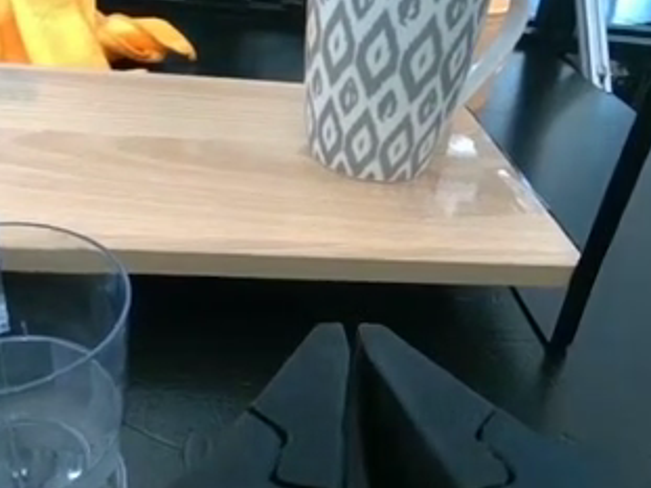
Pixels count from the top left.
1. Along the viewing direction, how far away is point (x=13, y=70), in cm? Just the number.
39.9
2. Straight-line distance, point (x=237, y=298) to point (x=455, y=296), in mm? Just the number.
112
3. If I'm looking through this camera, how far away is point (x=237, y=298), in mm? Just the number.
327
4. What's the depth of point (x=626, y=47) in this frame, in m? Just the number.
0.789
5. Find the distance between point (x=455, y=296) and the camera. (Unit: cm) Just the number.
35.3
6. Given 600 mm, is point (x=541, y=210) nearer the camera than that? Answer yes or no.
Yes
